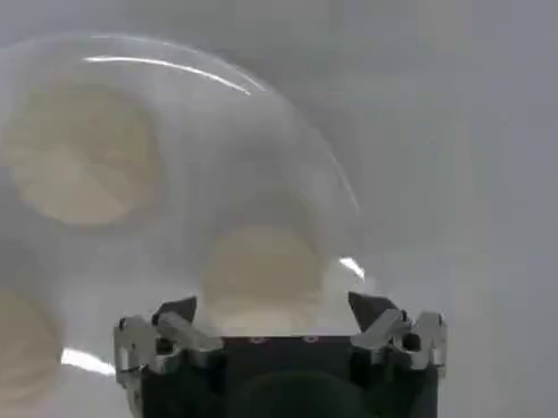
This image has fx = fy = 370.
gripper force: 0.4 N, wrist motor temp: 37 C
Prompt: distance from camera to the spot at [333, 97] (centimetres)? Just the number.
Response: 26.8

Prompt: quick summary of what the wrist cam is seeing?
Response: A dark two-fingered gripper is over a clear, shiny round dish or plate holding pale, round, bun-like items on a light grey surface.

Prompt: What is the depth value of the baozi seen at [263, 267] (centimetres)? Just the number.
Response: 25.1

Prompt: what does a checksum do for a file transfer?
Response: It lets you check whether the data got corrupted or changed along the way.

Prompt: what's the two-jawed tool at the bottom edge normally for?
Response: Gripping and picking things up

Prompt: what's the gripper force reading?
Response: The gripper force is 0.4 N.

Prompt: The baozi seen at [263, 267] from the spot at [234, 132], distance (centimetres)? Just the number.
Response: 9.1

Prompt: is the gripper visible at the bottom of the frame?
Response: Yes, it's visible

